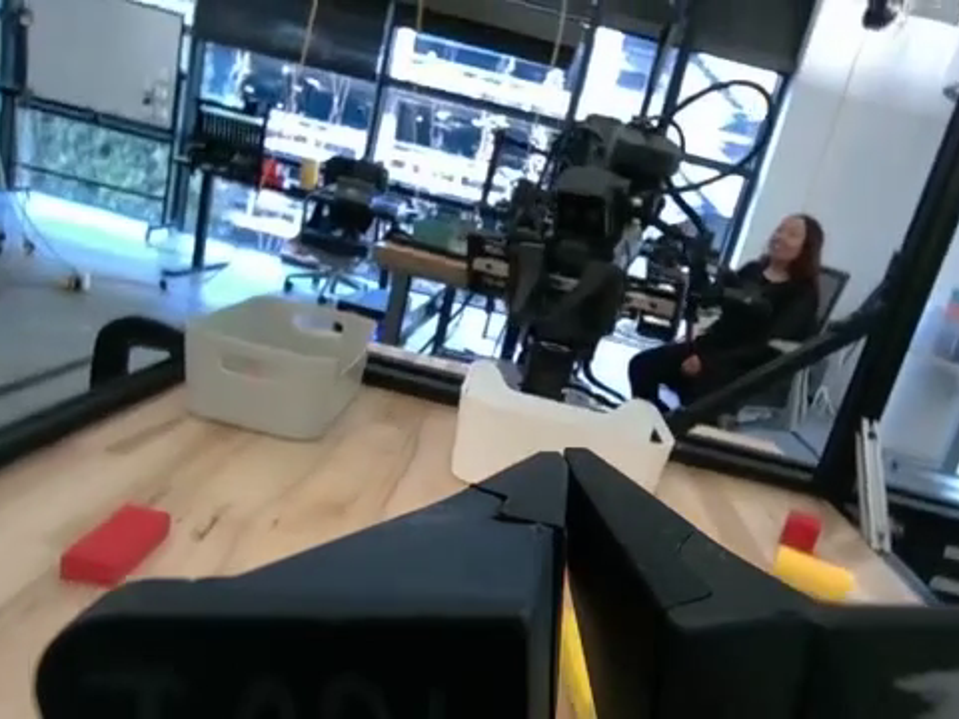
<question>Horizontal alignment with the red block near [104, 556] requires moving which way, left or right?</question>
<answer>left</answer>
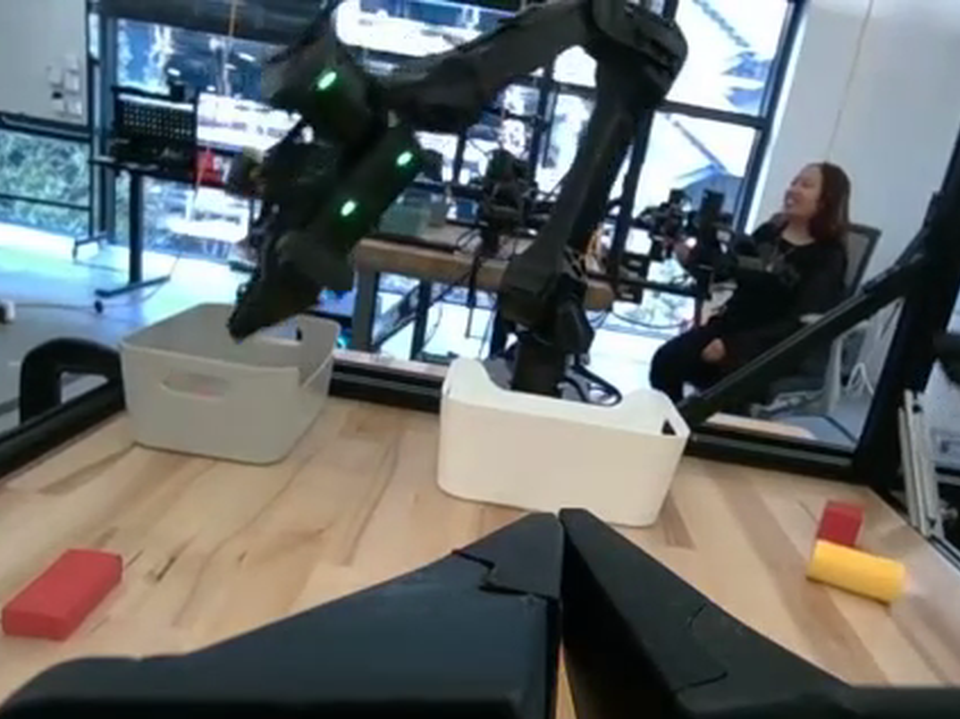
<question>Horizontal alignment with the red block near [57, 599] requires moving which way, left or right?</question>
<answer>left</answer>
